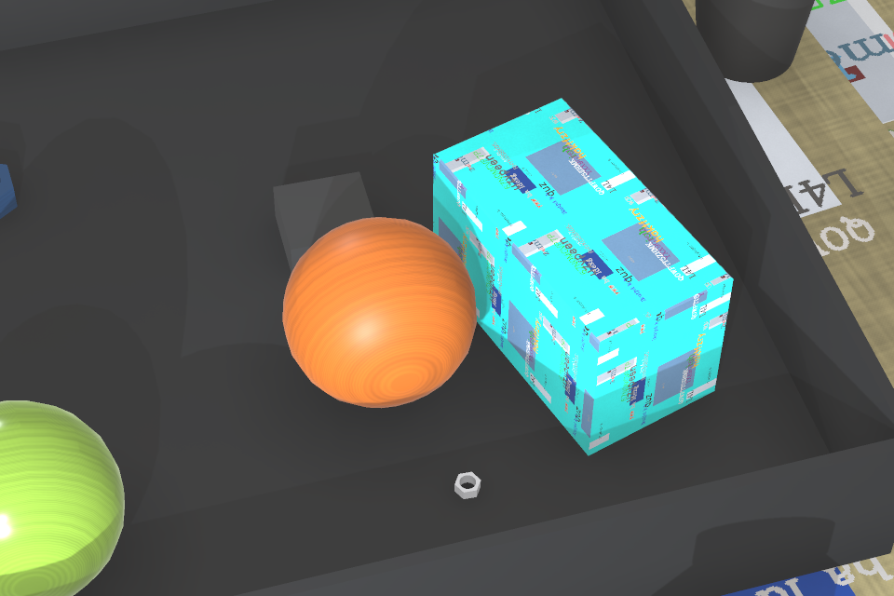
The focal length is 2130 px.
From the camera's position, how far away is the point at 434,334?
865 mm

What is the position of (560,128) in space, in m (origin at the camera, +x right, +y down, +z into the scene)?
(0.049, -0.073, 0.920)

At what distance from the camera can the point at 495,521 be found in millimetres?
877

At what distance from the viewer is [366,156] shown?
1.01 metres

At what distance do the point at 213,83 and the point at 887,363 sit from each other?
35.2cm

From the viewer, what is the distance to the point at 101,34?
1.07m

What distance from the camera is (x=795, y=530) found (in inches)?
32.93

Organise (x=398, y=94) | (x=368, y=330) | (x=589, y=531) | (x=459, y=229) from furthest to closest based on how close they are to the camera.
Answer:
(x=398, y=94)
(x=459, y=229)
(x=368, y=330)
(x=589, y=531)

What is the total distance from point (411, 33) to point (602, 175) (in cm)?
20.4

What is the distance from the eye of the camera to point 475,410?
3.000 ft

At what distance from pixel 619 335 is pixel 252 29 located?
31.6 cm

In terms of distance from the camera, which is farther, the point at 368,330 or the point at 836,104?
the point at 836,104

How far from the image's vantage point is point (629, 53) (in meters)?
1.06

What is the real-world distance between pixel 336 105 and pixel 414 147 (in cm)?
4.7

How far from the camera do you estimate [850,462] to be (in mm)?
810

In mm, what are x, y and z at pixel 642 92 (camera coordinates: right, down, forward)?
(95, -100, 1043)

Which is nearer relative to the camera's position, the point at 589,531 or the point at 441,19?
the point at 589,531
